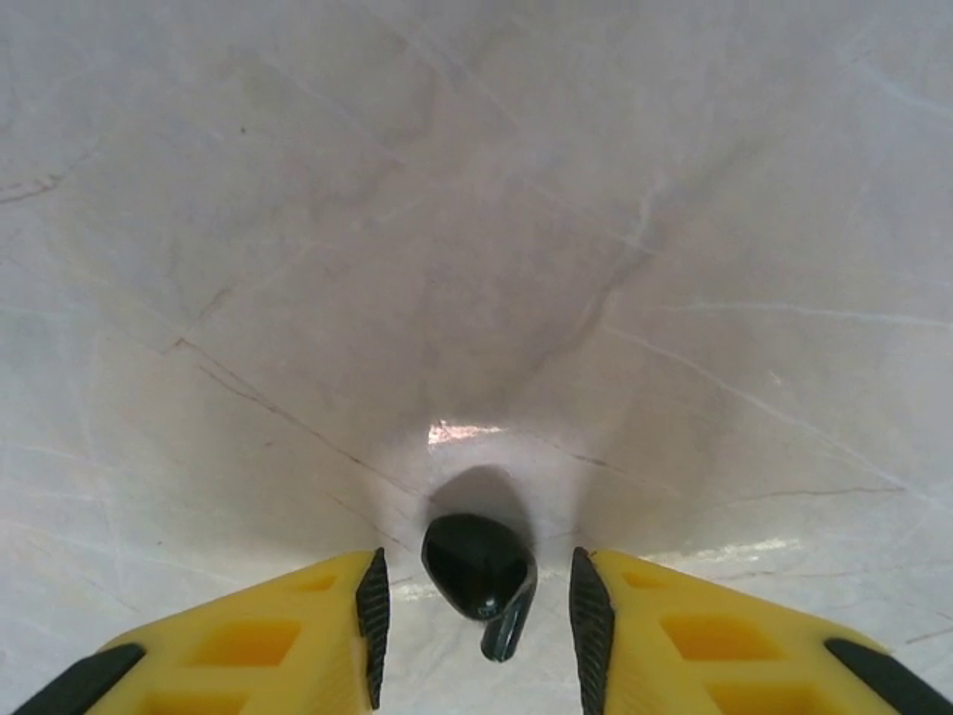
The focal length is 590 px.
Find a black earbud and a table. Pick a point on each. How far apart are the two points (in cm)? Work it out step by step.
Black earbud: pixel (477, 566), depth ≈ 8.7 cm
Table: pixel (447, 224), depth ≈ 7.1 cm
Difference across the image ≈ 4.7 cm
Depth difference = 8.7 − 7.1 = 1.6 cm
Total distance = √(difference across the image² + depth difference²) = √(4.7² + 1.6²) = 5.0 cm
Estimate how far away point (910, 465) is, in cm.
8.5
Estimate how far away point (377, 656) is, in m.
0.085
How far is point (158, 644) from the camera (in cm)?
6.2
